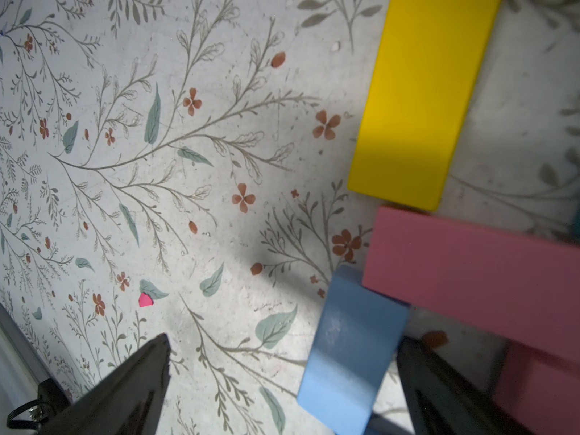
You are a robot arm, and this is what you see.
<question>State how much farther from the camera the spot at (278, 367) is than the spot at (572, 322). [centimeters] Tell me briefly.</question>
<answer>Around 6 centimeters, I think.</answer>
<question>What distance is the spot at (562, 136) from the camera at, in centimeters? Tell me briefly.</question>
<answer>About 7 centimeters.</answer>
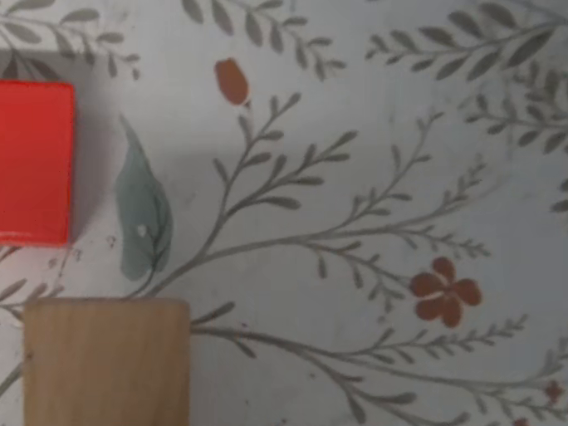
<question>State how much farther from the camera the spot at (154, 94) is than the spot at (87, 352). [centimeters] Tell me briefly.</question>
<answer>Around 5 centimeters, I think.</answer>
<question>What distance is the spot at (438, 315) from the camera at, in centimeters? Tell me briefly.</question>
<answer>About 14 centimeters.</answer>
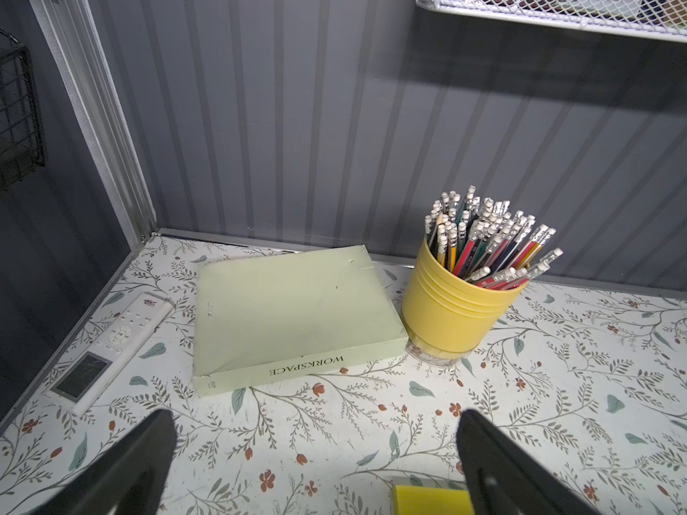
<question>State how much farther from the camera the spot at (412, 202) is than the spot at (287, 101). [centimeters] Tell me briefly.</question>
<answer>Around 11 centimeters, I think.</answer>
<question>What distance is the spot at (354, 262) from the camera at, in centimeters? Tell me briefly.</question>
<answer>About 49 centimeters.</answer>
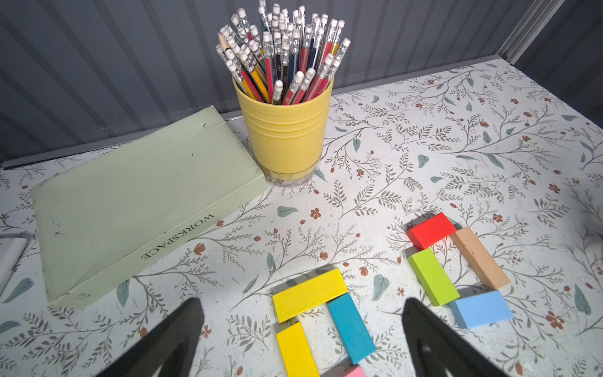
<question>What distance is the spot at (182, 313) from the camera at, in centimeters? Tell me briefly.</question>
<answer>About 8 centimeters.</answer>
